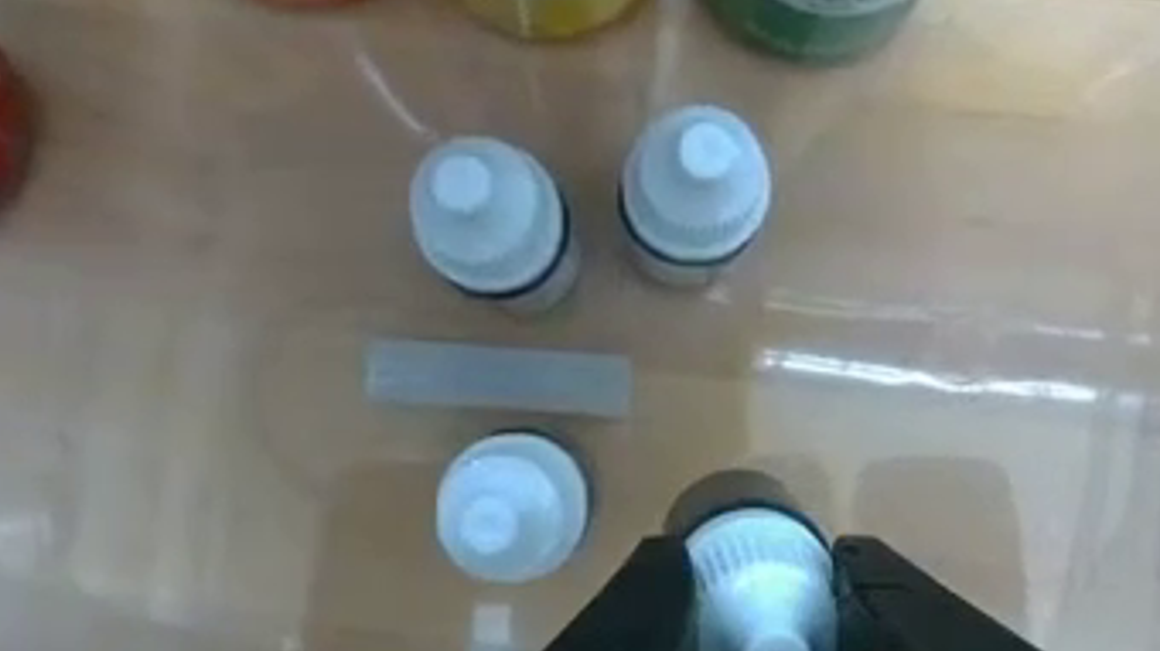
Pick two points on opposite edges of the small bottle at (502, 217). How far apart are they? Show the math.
True size ≈ 1.7 cm
Edges: (444, 276), (545, 175)
Size in the image = √((545 − 444)² + (276 − 175)²) = 143 px
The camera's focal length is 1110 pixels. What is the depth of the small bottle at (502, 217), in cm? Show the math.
Distance = focal length × true size / size in the image = 1110 × 1.7 / 143 = 13.2 cm
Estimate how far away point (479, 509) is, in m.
0.123
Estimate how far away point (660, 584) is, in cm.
9.3
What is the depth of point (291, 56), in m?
0.168
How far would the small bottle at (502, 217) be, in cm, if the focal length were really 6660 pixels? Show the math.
Distance = focal length × true size / size in the image = 6660 × 1.7 / 143 = 79.2 cm
